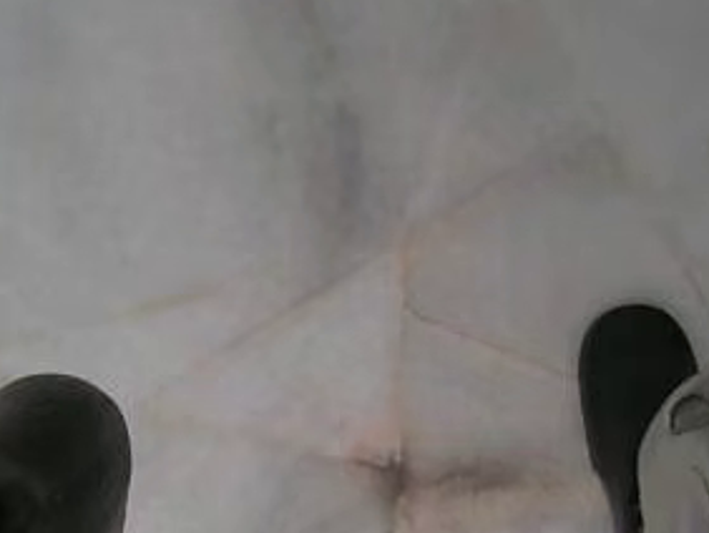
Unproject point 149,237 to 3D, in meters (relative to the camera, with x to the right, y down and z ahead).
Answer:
(-0.125, -0.017, 0.638)

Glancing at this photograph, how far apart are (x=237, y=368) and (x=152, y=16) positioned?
0.727 feet

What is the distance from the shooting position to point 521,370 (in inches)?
23.64

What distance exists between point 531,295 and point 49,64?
12.99 inches

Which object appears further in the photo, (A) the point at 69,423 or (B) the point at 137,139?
(B) the point at 137,139

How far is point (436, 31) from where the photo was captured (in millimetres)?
621

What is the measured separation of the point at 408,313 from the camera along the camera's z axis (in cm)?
61.2

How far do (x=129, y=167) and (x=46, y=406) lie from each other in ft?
1.863

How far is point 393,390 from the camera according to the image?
0.610 meters

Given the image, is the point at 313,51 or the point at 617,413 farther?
the point at 313,51

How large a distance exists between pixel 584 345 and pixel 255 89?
0.251 metres

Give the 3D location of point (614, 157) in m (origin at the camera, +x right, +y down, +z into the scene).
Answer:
(0.153, -0.064, 0.602)

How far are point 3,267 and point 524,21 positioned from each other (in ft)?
1.157

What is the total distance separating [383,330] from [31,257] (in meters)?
0.226

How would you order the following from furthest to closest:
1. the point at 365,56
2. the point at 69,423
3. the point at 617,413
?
the point at 365,56
the point at 617,413
the point at 69,423

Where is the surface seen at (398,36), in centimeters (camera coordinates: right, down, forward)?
(2.7, -13.6, 62.4)

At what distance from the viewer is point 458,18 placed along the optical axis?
2.033 feet

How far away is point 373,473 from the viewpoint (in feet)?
1.993

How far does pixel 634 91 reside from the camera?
1.980 feet

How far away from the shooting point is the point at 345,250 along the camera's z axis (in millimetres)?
620

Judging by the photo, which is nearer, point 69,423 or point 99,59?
point 69,423

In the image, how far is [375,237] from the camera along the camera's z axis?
61.8 cm

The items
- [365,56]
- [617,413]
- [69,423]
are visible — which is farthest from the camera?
[365,56]
